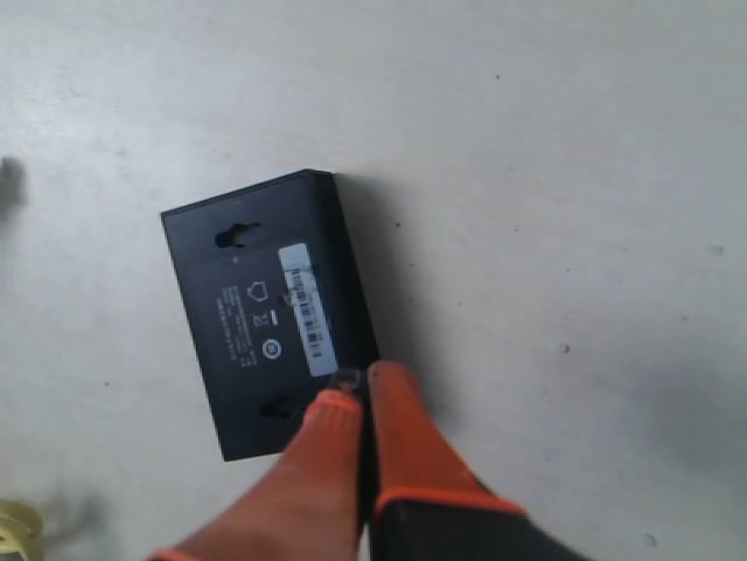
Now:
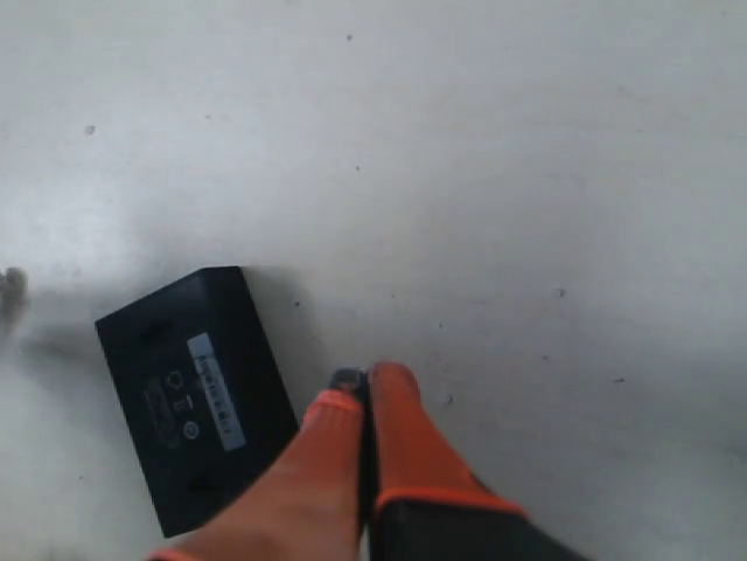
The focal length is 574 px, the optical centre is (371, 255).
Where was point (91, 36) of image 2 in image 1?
out of view
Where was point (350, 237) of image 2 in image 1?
[474, 157]
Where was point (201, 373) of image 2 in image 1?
[292, 288]
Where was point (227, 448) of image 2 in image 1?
[314, 373]
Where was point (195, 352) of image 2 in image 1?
[287, 263]
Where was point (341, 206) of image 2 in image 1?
[468, 119]
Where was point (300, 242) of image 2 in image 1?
[411, 155]
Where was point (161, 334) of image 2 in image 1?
[246, 239]
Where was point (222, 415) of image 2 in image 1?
[313, 336]
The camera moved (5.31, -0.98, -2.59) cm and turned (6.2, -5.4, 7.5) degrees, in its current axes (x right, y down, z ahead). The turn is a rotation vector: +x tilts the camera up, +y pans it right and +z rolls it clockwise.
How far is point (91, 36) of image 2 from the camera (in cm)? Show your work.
In image 1: out of view, so can't triangulate
Depth ≈ 25.0 cm
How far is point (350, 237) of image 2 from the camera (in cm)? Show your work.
In image 1: (474, 157)
Lens distortion: small
Corrected for the turn = (474, 157) rotated by (-6.2, 5.4, -7.5) degrees = (519, 202)
Disparity in x = 519 - 350 = 169 px
Pixels from centre = 519 - 371 = 148 px
Depth = (focal length * move right - pixels from centre * move ahead) / disparity = (574 * 5.31 - 148 * (-2.59)) / 169 = (3047.94 - (-383.32)) / 169 = 3431.26 / 169 = 20.3 cm
